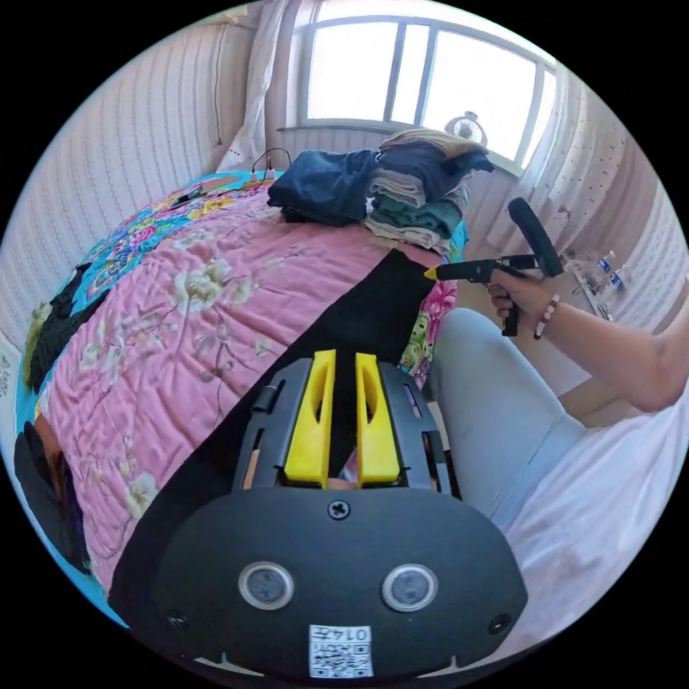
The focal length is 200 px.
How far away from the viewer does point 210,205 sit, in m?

about 0.827 m

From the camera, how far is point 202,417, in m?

about 0.295 m

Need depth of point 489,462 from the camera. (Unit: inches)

about 10.7 in

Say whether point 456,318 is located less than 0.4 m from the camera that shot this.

no

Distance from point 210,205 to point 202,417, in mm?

about 1220 mm

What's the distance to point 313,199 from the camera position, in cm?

about 56.8 cm

